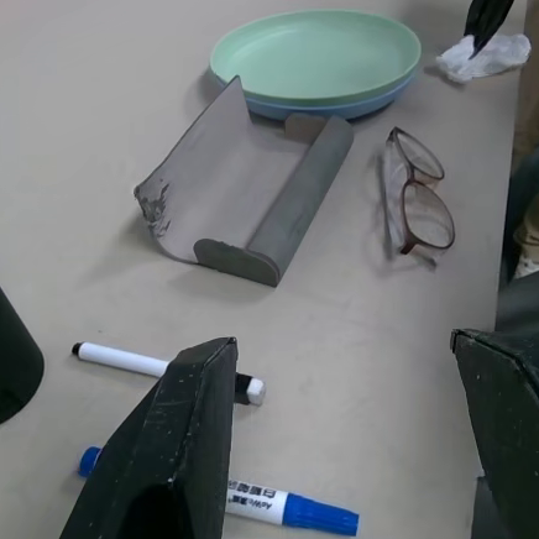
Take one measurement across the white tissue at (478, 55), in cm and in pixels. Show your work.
Actual span ~ 8.1 cm
Edges: (439, 67), (528, 41)
Span in the image = sqrt((528 - 439)**2 + (67 - 41)**2) = 93 px
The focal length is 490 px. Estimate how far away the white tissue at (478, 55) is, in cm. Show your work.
Distance = focal length * actual span / span in the image = 490 * 8.1 / 93 = 42.7 cm
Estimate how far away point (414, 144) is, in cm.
35.2
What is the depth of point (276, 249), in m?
0.263
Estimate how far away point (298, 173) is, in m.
0.299
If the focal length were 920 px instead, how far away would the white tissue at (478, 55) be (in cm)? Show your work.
Distance = focal length * actual span / span in the image = 920 * 8.1 / 93 = 80.1 cm
